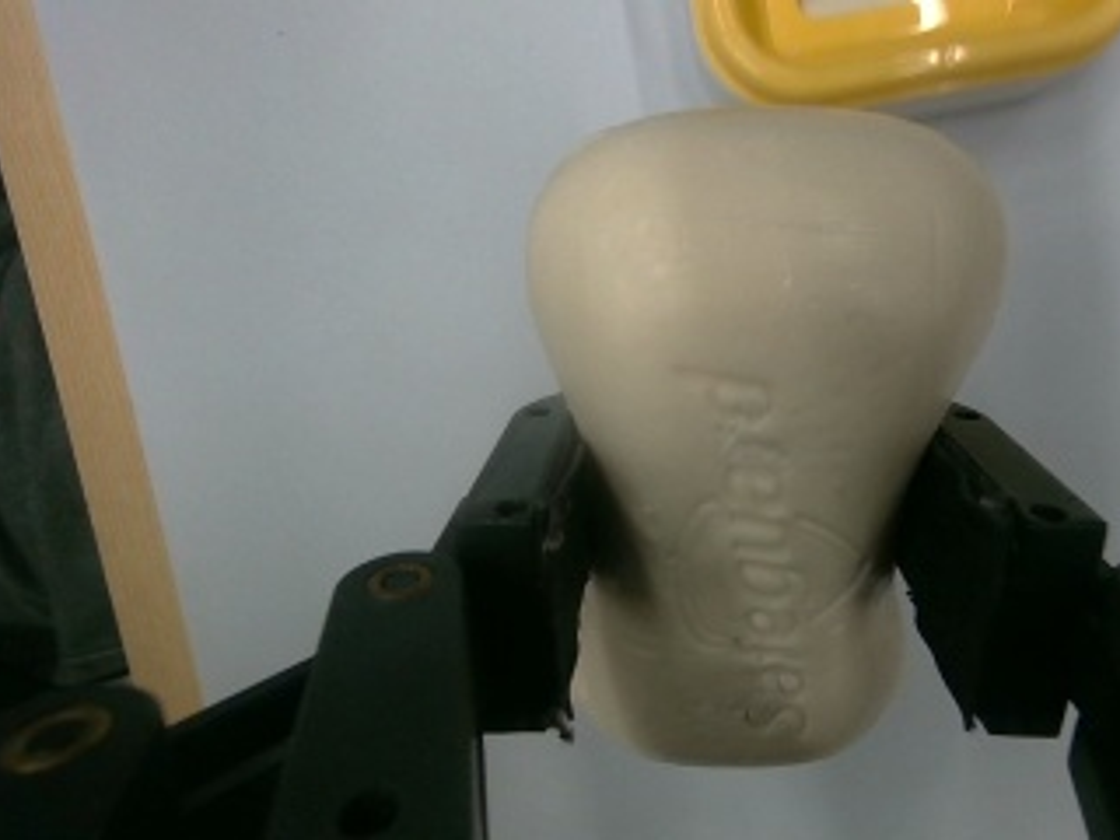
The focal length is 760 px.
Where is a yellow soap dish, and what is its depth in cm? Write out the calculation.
Pixel: (796, 50)
Edge pixels: (701, 52), (1097, 52)
Size in pixels = 1097 − 701 = 396 px
True size ≈ 8.2 cm
Distance = focal length × true size / size in pixels = 760 × 8.2 / 396 = 15.7 cm
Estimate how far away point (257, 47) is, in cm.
18.8
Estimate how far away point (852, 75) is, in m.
0.155
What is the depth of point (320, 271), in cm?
19.4
